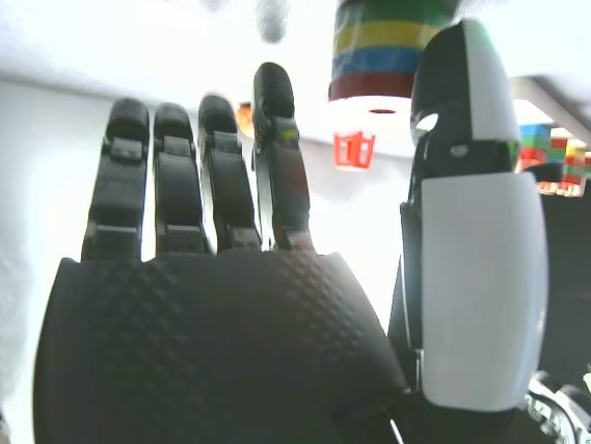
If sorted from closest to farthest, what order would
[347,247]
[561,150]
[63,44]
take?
[63,44] < [561,150] < [347,247]

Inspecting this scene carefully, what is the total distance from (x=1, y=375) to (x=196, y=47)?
0.34 meters

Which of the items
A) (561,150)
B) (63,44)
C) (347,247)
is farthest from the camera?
(347,247)

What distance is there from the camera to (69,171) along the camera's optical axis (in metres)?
0.29

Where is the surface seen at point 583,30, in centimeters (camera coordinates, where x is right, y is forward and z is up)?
(10.9, 11.6, 7.3)

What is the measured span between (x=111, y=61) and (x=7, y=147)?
0.464 feet

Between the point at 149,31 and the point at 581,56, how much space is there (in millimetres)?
197

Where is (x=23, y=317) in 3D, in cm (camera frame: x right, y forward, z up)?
(-25.0, 29.6, -8.7)

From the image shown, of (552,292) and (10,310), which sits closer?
(10,310)

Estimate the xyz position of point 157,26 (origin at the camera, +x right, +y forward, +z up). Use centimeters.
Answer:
(-6.3, 15.2, 8.9)

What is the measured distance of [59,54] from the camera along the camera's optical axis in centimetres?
19.2

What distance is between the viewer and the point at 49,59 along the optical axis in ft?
0.66

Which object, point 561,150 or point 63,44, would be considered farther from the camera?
point 561,150

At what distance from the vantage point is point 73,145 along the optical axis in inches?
11.40

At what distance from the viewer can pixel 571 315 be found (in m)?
0.66

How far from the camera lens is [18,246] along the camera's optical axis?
28.4 centimetres

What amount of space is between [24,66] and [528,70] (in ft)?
0.98

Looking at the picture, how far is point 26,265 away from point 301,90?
0.28m

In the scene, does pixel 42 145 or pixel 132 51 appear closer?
pixel 132 51

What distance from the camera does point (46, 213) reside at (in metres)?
0.29

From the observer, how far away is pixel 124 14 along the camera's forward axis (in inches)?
5.59

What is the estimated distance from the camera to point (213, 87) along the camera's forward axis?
0.791ft
